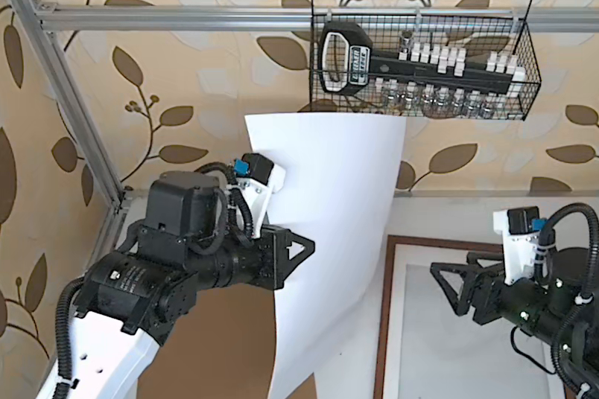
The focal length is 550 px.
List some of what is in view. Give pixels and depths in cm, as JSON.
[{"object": "black socket set holder", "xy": [349, 60], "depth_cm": 86.2}]
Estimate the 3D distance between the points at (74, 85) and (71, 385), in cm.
81.0
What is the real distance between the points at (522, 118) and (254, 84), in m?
0.497
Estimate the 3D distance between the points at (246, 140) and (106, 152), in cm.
67.4
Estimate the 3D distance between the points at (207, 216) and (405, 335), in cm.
56.8
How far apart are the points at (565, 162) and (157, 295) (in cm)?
101.0
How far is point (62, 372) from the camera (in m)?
0.429
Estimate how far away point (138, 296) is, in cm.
46.6
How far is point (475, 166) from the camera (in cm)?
120.4
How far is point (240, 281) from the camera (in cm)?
59.5
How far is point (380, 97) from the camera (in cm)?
92.5
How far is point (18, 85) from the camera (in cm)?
92.4
